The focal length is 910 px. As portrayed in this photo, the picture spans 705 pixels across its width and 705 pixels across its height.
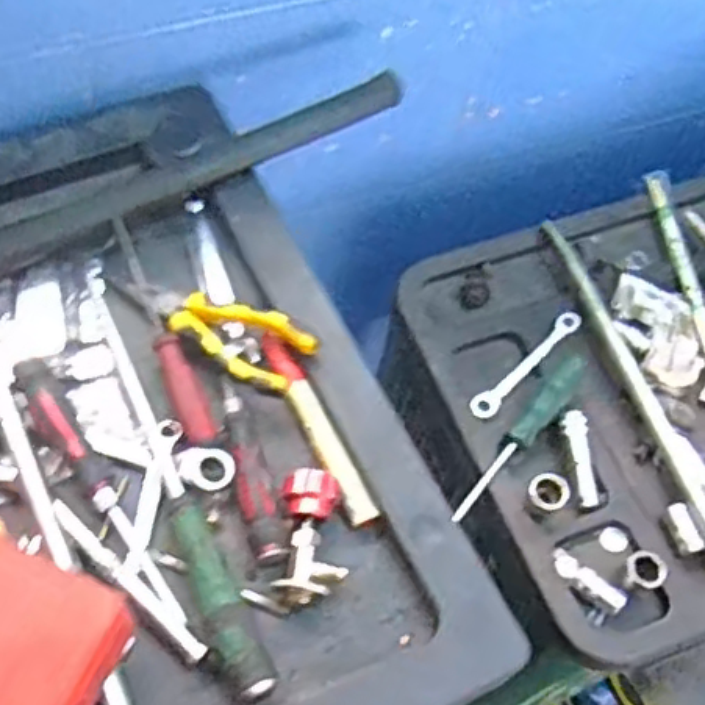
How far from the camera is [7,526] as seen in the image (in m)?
0.530

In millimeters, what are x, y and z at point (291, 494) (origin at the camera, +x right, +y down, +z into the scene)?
(-36, 83, 530)

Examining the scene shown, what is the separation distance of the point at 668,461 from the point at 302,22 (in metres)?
0.458

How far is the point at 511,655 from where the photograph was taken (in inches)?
20.04

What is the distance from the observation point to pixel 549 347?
2.682 feet

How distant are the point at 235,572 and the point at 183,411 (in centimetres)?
10.6

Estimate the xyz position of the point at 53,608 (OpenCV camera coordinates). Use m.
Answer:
(-0.147, 0.126, 0.439)

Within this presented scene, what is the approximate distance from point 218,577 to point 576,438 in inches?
14.74

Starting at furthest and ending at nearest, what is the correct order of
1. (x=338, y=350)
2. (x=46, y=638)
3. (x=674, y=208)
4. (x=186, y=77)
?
(x=674, y=208) → (x=186, y=77) → (x=338, y=350) → (x=46, y=638)

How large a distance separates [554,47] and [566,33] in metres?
0.016

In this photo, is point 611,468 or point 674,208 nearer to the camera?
point 611,468

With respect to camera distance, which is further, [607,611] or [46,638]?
[607,611]

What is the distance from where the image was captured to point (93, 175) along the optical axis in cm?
64.6

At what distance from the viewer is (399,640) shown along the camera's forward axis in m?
0.526

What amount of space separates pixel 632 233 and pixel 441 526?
0.480 metres

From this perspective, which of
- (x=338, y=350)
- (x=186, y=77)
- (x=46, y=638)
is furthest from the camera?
(x=186, y=77)

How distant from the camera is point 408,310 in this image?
2.732 ft

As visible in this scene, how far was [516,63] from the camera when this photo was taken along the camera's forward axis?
843mm

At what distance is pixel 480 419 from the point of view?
795 millimetres

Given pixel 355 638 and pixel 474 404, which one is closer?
pixel 355 638

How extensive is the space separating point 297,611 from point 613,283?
1.622 feet

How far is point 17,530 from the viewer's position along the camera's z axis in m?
0.529

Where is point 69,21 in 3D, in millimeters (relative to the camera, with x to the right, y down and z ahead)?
(-187, -219, 603)
